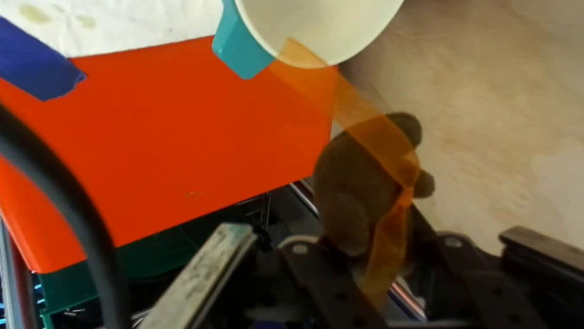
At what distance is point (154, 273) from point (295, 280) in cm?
46.2

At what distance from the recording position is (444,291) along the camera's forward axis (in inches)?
4.38

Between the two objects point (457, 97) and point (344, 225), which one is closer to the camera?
point (344, 225)

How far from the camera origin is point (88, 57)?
0.797 ft

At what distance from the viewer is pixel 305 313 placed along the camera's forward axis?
0.11 metres

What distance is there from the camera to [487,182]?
14.00 inches

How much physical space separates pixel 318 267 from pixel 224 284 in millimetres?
25

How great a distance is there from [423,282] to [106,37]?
0.21m

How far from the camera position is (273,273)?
112 mm

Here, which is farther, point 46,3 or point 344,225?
point 46,3

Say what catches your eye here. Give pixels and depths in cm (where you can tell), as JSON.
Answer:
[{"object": "translucent orange ribbon", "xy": [388, 233], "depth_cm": 13.2}, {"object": "plush toy", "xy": [347, 168]}, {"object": "white sheet", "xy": [96, 7], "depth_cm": 23.3}, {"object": "pot", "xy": [321, 7]}]

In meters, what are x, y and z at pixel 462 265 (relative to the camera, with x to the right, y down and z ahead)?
(0.046, 0.027, 0.114)

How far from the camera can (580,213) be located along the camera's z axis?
0.972ft

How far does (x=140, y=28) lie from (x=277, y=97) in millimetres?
109

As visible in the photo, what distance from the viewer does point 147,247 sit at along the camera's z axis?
554mm

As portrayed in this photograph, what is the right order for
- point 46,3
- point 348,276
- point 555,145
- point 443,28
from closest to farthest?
1. point 348,276
2. point 46,3
3. point 555,145
4. point 443,28

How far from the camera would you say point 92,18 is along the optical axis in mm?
234

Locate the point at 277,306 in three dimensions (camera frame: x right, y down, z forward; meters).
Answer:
(-0.004, 0.035, 0.107)
